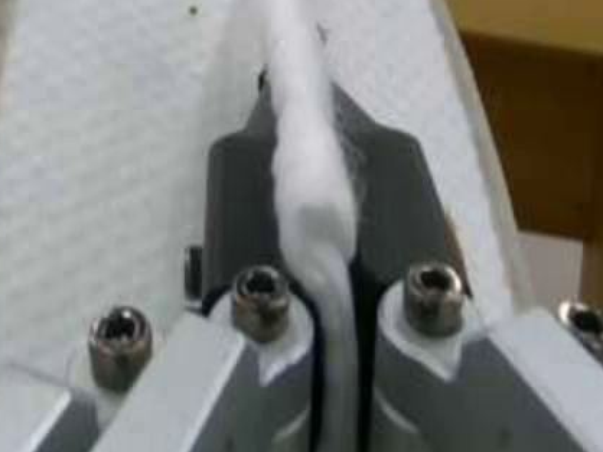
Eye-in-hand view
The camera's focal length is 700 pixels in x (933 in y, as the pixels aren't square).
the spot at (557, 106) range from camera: 0.819 m.
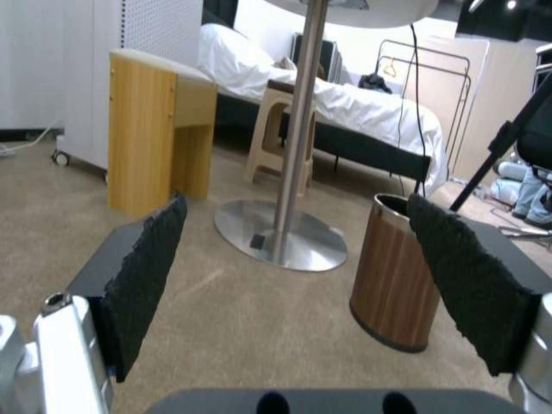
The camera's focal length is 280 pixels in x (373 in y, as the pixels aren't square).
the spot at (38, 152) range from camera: 1.309 m.
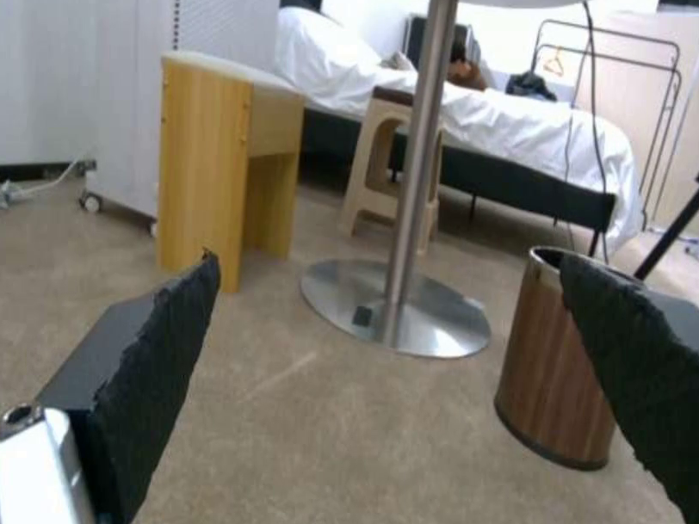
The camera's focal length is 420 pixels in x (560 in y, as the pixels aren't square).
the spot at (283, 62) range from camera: 2.340 m.
